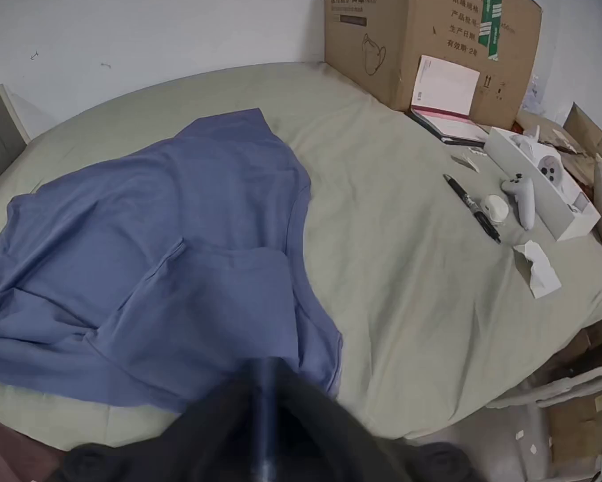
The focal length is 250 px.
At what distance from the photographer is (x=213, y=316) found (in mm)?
188

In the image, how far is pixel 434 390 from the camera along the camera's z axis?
18.2cm

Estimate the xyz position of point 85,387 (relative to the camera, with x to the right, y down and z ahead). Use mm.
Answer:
(-190, 132, 143)

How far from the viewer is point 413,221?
12.19 inches

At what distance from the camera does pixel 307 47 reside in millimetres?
896

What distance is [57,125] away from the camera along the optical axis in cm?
70.0

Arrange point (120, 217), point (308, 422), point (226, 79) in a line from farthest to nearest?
point (226, 79)
point (120, 217)
point (308, 422)

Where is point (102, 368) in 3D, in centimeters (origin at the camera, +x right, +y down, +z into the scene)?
(-16.3, 10.6, 14.7)

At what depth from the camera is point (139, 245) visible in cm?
24.6

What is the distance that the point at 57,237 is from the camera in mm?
239

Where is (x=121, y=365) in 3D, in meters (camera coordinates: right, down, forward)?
(-0.140, 0.099, 0.149)

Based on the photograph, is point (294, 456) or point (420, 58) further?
point (420, 58)

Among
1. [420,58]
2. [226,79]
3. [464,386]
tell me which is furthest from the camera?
[226,79]

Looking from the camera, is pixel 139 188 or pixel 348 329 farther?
pixel 139 188

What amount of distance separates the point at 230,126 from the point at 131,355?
1.286 feet

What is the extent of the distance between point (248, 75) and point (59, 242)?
2.580 ft

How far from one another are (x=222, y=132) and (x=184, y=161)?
0.335ft

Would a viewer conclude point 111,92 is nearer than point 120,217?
No

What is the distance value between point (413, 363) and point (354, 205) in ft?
0.658

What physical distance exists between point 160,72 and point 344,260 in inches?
43.23

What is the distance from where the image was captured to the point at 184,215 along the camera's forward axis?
27.9cm

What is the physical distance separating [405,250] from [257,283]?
173 mm

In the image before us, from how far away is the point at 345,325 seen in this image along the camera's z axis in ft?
0.722
